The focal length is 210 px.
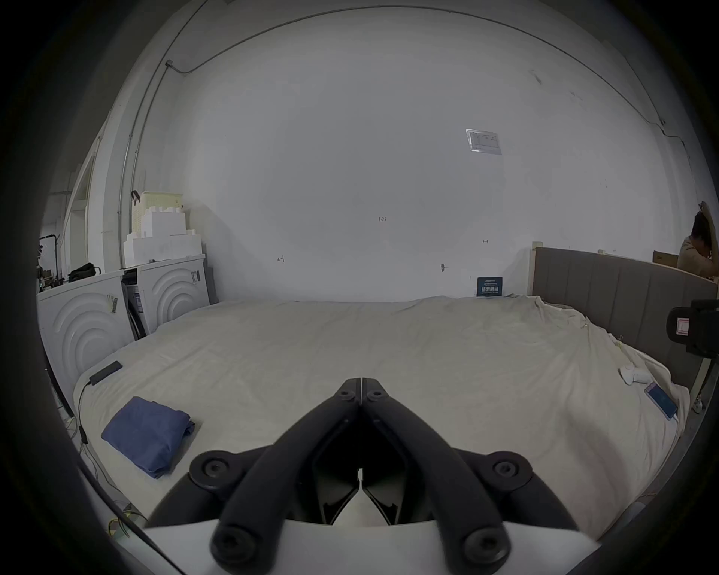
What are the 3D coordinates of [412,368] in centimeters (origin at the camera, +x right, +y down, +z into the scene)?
(13.4, 20.7, 51.1)

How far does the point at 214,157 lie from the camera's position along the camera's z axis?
1.183 m

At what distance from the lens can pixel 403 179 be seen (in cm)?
108.5

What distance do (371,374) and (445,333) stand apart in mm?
339

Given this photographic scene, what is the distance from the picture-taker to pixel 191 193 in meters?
1.268

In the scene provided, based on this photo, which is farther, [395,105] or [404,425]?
[395,105]

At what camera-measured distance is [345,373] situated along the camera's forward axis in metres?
0.508

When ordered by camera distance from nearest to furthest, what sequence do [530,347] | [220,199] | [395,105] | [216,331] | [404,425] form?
1. [404,425]
2. [530,347]
3. [216,331]
4. [395,105]
5. [220,199]

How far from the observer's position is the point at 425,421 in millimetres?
338

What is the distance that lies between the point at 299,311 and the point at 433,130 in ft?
4.218

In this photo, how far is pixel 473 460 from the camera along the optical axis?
0.166 ft

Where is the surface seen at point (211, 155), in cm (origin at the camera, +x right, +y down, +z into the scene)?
(-117.0, -104.6, 118.2)

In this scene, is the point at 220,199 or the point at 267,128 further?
the point at 220,199

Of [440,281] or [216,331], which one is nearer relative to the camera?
[216,331]

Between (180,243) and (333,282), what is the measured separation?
1.070 m

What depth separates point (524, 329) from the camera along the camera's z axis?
0.620 meters

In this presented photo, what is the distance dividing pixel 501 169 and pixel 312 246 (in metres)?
1.276

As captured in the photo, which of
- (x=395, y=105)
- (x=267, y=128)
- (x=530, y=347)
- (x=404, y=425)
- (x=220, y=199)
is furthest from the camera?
(x=220, y=199)

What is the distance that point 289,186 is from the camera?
1172 millimetres

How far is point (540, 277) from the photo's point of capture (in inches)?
35.93

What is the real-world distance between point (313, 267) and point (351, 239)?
28.7 cm

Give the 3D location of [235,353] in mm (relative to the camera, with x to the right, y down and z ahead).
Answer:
(-405, 211, 593)

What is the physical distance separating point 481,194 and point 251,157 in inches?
59.34
